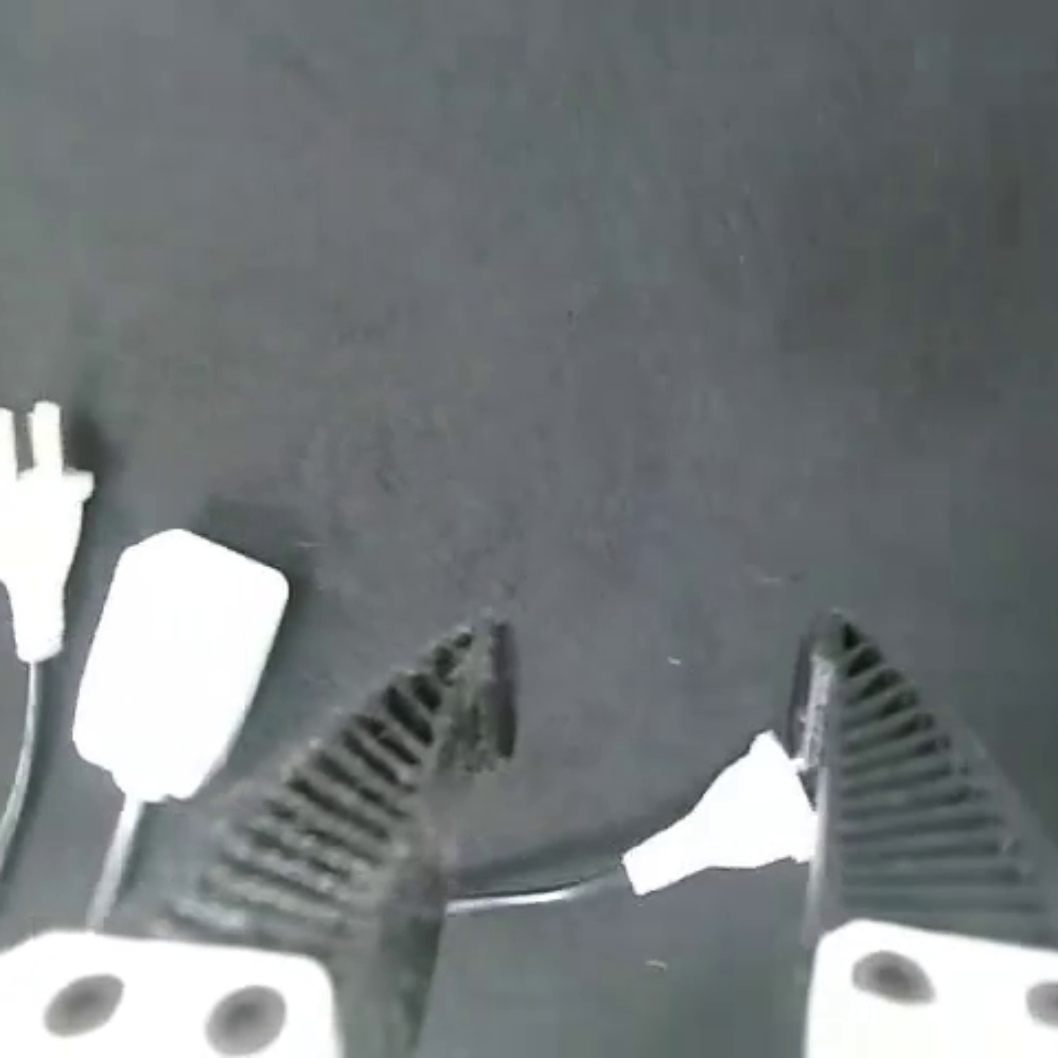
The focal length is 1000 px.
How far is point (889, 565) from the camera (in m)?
0.21
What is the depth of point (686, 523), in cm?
21.0
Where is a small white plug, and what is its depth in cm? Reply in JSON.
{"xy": [730, 821], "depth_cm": 21.4}
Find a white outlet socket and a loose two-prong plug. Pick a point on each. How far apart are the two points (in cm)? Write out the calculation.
White outlet socket: at (175, 657), depth ≈ 19.9 cm
Loose two-prong plug: at (25, 519), depth ≈ 20.4 cm
Difference across the image ≈ 4.2 cm
Depth difference = 20.4 - 19.9 = 0.5 cm
Straight-line distance = √(difference across the image² + depth difference²) = √(4.2² + 0.5²) = 4.2 cm
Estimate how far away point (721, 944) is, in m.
0.22
